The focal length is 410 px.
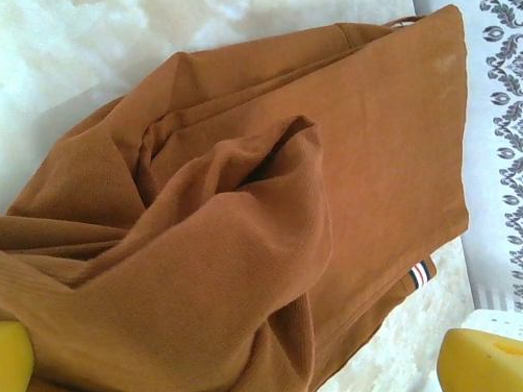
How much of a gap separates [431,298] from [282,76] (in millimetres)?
338

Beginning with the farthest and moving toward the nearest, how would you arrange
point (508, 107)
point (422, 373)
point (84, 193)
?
point (422, 373) → point (508, 107) → point (84, 193)

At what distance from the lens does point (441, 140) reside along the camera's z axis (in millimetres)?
304

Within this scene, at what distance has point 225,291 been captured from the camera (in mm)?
104

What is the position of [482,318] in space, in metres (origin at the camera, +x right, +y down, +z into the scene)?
(0.267, 0.148, 0.512)

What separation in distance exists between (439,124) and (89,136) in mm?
242

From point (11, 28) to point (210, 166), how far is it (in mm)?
108

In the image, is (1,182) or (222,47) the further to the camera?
(222,47)

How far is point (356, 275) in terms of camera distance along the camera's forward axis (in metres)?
0.279

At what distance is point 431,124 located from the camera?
11.59 inches

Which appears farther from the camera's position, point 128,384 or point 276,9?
point 276,9

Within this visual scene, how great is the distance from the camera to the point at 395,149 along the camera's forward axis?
278mm

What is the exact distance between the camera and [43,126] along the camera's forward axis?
0.174 meters

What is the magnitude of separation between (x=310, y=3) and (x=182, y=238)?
0.710ft

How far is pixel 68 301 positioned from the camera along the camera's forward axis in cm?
8.7

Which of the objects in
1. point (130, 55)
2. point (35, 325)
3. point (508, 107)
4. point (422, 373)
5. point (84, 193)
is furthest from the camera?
point (422, 373)

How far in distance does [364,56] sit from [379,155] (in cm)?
6.3

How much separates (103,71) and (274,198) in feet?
0.374

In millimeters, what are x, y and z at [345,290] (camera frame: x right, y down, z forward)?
(55, 62, 274)

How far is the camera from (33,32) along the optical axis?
0.541ft

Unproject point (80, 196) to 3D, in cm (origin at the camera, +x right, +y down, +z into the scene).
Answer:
(-6.8, 0.0, 14.9)

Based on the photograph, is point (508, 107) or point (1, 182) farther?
point (508, 107)

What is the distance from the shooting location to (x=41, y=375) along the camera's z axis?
9.4 centimetres
